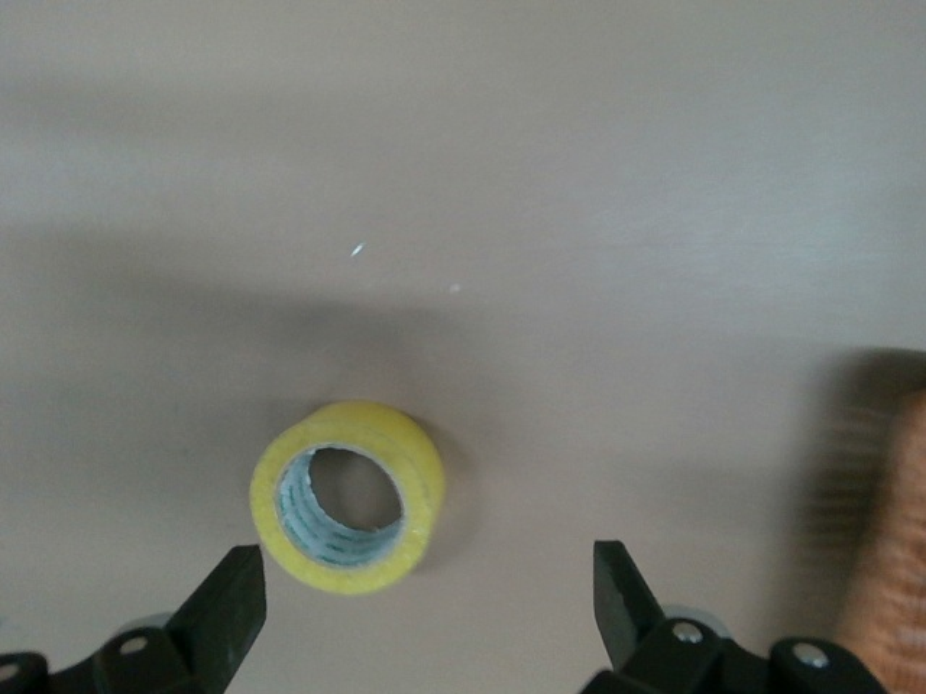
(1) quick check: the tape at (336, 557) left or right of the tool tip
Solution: My answer: left.
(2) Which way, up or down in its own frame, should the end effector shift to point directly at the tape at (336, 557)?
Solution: Move the gripper down.
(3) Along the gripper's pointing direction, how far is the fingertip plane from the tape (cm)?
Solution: Approximately 15.0 centimetres.
